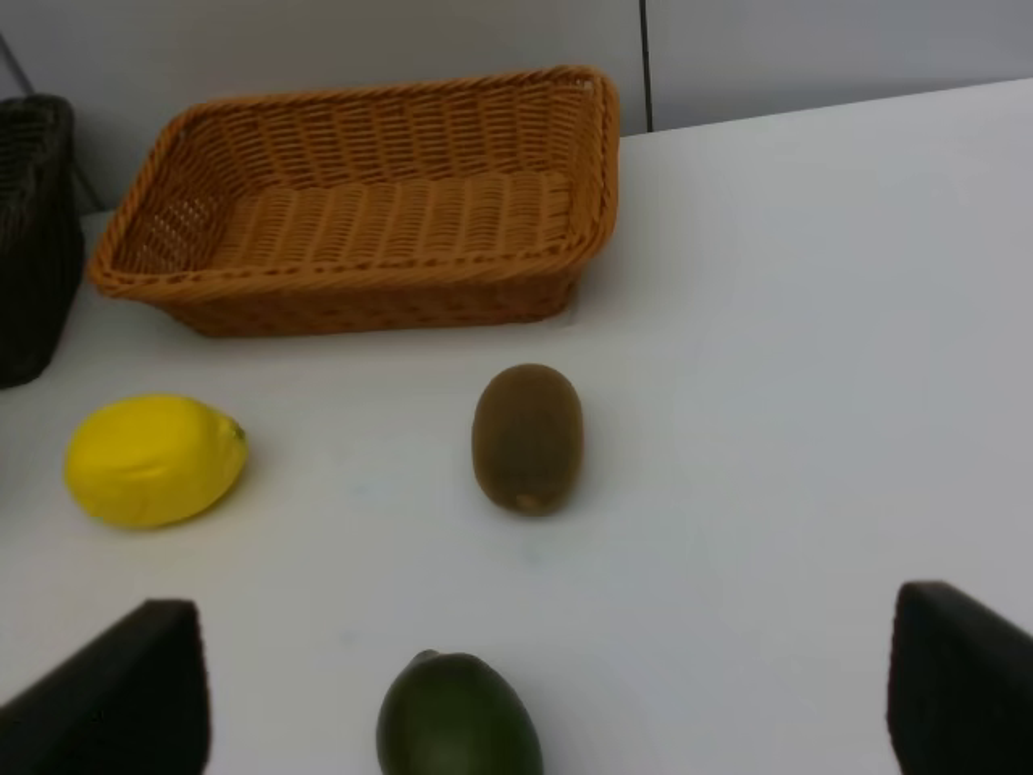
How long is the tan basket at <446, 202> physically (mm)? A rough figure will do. 292 millimeters
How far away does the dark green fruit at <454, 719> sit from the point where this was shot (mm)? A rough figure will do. 343 millimeters
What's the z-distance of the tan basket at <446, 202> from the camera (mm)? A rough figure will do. 644 millimeters
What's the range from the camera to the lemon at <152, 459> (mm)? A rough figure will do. 450 millimeters
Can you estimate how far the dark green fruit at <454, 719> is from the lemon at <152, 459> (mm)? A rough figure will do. 199 millimeters
